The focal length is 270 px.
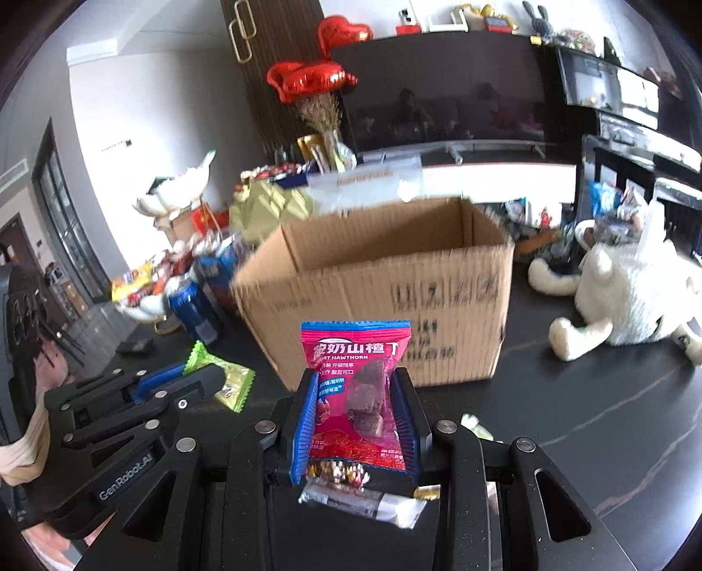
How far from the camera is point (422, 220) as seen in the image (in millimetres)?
298

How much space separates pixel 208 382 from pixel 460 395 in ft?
0.747

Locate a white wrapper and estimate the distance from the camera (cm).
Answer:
(363, 501), 17.4 cm

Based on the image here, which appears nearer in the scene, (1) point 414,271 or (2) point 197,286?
(1) point 414,271

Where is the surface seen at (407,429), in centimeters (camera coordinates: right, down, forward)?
(1.7, 4.0, 7.8)

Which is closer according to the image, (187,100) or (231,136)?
(187,100)

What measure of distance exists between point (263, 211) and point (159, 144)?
2.391m

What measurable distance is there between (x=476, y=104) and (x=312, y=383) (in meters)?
1.623

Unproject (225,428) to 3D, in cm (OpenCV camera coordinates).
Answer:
(-15.7, 15.2, 27.4)

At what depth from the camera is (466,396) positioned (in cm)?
24.5

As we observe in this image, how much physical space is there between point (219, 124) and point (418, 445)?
136.99 inches

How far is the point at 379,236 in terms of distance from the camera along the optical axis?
31.6 cm

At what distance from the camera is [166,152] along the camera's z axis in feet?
5.800

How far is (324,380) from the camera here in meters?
0.119

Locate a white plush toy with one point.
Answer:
(622, 299)

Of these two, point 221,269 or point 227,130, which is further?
point 227,130

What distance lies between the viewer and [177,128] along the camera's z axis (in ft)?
5.960

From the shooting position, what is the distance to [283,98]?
1.227 m

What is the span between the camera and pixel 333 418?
4.22 inches

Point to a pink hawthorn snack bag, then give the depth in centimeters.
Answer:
[358, 387], 11.3 centimeters
